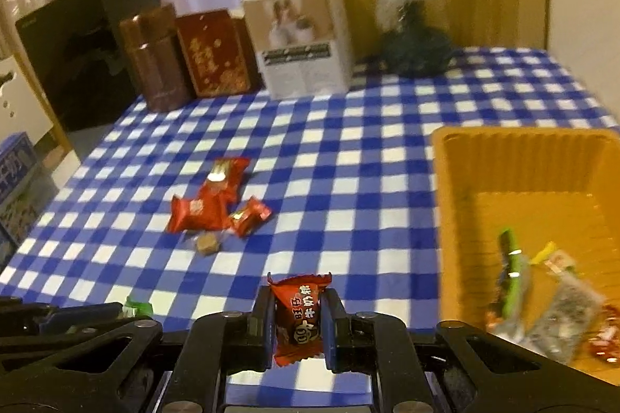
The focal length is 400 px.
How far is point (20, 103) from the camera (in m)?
1.249
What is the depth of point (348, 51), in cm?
63.4
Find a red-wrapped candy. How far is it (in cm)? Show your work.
Pixel: (296, 293)
Endpoints: (299, 275), (299, 360)
Apparent size = 360 - 275 = 85 px
True size ~ 3.1 cm
Depth = focal length * true size / apparent size = 400 * 3.1 / 85 = 14.6 cm
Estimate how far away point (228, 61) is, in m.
0.643
